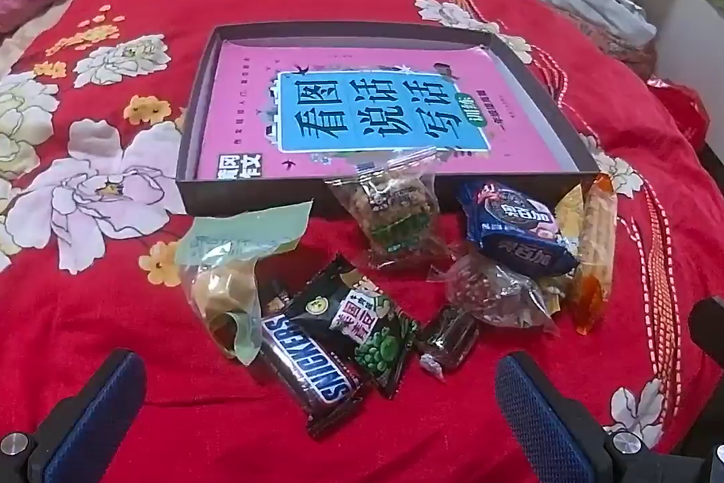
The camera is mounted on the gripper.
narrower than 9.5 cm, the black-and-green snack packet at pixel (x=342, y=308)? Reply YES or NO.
YES.
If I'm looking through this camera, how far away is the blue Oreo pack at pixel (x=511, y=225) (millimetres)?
205 mm.
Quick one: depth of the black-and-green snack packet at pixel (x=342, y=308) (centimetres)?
20.3 cm.
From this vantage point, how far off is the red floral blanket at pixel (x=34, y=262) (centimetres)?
22.9 cm.
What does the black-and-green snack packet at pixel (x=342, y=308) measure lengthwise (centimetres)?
6.6 cm.
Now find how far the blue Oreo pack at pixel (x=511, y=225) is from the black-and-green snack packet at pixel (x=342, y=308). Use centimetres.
9.8 cm.
